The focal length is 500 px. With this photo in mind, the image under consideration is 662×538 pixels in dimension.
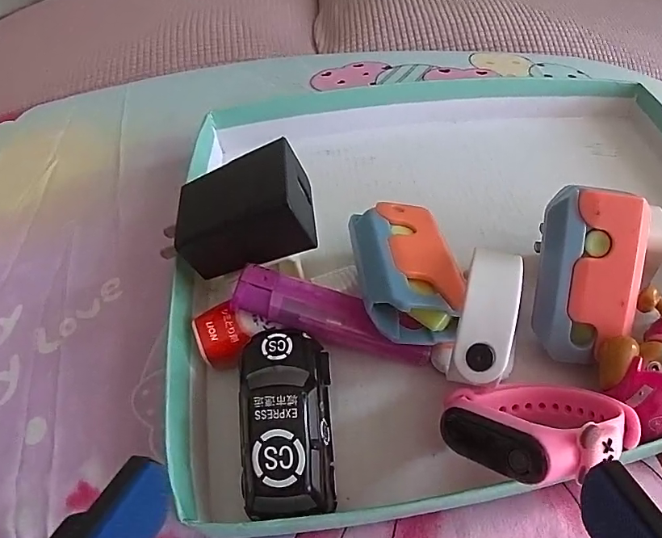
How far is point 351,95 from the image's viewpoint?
0.285m

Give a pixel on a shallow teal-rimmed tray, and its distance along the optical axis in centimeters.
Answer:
(576, 139), 28.3 centimeters

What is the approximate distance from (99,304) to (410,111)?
0.209 metres

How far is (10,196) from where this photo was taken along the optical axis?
0.302 m

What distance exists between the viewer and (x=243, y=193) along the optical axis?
18.5cm

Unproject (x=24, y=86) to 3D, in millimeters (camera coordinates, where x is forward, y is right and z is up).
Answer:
(449, -341, 209)

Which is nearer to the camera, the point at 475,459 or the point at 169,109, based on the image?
the point at 475,459

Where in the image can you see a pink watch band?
[531,429]

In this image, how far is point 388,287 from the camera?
0.571 ft

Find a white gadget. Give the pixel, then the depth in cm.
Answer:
(487, 324), 15.6 cm

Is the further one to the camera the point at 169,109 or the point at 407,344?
the point at 169,109

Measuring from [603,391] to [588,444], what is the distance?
4.6cm

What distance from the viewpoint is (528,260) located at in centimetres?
22.3

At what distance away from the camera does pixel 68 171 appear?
12.23 inches

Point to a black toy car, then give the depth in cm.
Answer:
(285, 433), 15.3 cm

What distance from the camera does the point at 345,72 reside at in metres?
0.360

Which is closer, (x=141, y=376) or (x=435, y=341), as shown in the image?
(x=435, y=341)

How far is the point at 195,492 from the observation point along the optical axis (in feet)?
0.539

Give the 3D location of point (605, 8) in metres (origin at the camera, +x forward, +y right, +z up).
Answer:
(0.482, 0.325, 0.331)

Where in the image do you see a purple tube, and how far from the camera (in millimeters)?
(313, 304), 188 millimeters

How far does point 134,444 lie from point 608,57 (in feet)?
1.784

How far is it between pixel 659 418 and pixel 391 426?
3.95 inches

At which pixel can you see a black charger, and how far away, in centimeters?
(253, 207), 17.9 centimeters
